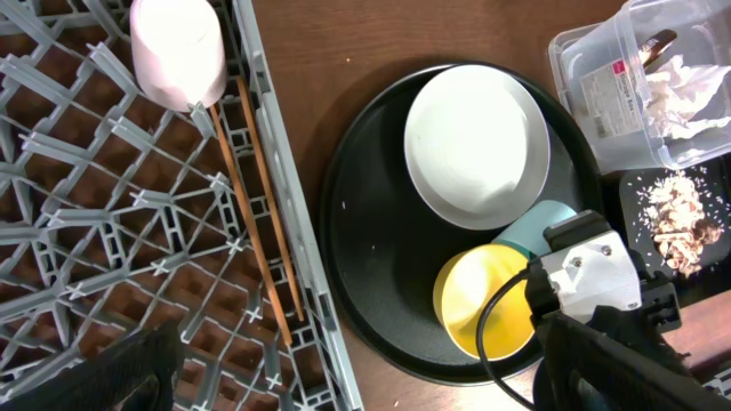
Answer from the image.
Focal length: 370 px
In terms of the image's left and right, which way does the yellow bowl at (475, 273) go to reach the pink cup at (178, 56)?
Left
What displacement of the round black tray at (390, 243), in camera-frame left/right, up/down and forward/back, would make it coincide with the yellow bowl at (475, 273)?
Right 91 mm / down 31 mm / back 10 mm
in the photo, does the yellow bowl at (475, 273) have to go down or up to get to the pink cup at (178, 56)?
Up
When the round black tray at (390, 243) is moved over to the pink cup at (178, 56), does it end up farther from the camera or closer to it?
Closer
